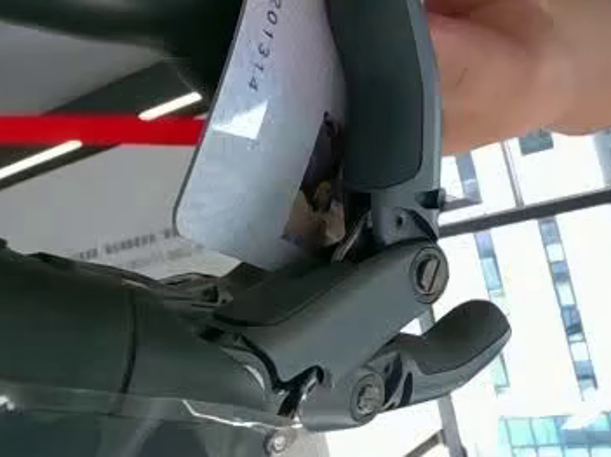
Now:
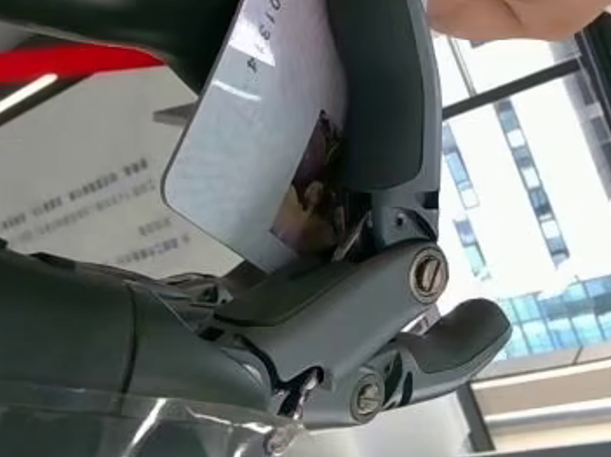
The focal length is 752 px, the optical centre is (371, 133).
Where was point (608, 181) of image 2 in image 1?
out of view
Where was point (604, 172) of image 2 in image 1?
out of view
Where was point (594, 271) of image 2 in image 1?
out of view
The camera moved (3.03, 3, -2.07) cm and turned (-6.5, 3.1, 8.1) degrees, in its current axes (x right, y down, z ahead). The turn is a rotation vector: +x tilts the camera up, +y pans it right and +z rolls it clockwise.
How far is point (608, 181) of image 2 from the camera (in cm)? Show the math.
Same point in image 1: out of view, so can't triangulate
Depth ≈ 411.3 cm
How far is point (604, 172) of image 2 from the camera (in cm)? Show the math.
Same point in image 1: out of view, so can't triangulate
Depth ≈ 411.2 cm
